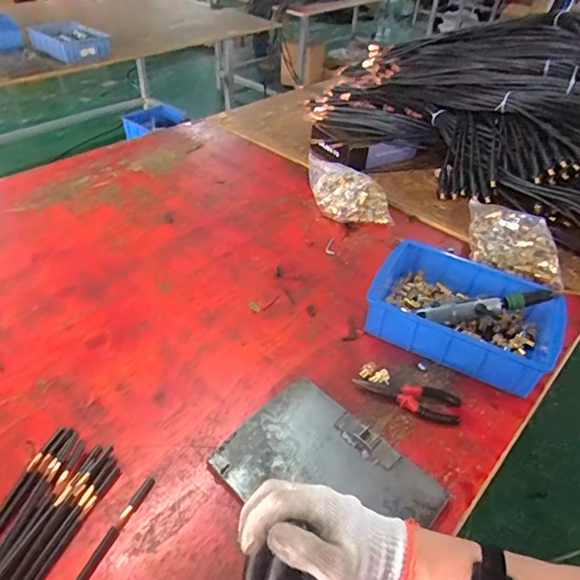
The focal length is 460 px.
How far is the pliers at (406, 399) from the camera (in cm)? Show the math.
Edges: (352, 380), (459, 416)
Real size across the line of sight ≈ 17.0 cm
Size in the image = √((459 − 352)² + (416 − 380)²) = 113 px
Depth = focal length × real size / size in the image = 460 × 17.0 / 113 = 69.2 cm
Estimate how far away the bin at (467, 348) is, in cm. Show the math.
Edges: (374, 277), (560, 354)
Real size across the line of sight ≈ 34.6 cm
Size in the image = √((560 − 374)² + (354 − 277)²) = 201 px
Depth = focal length × real size / size in the image = 460 × 34.6 / 201 = 79.2 cm
